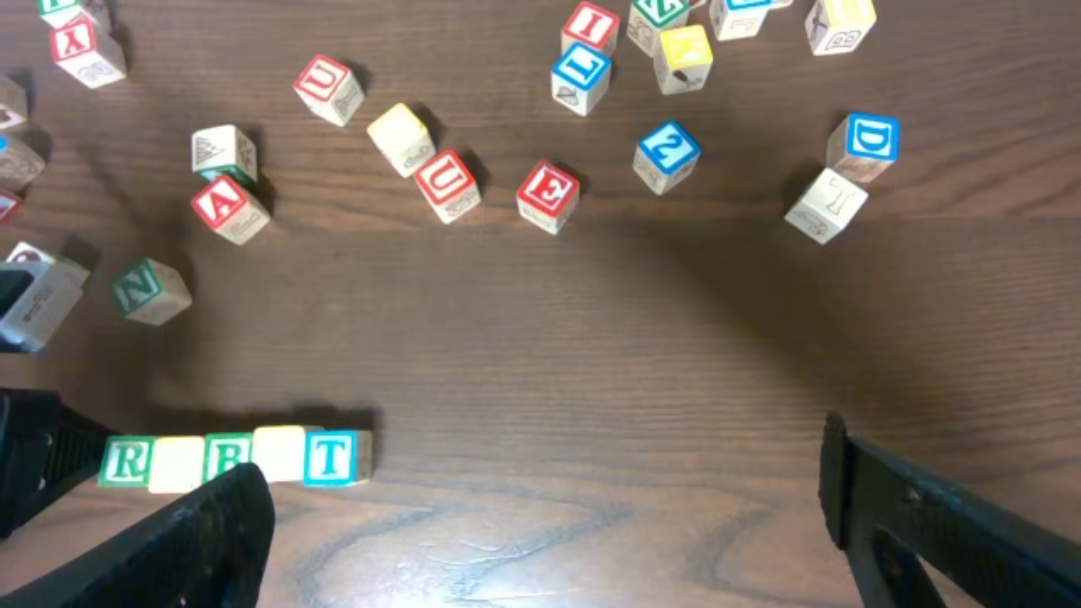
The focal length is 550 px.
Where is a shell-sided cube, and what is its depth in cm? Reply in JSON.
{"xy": [399, 135], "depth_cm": 35.7}
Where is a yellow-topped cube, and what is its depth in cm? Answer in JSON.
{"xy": [681, 61], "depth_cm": 36.2}
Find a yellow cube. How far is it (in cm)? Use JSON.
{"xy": [178, 450], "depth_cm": 31.4}
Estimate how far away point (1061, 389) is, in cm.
33.0
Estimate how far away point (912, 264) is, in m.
0.353
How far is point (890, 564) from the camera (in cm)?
8.2
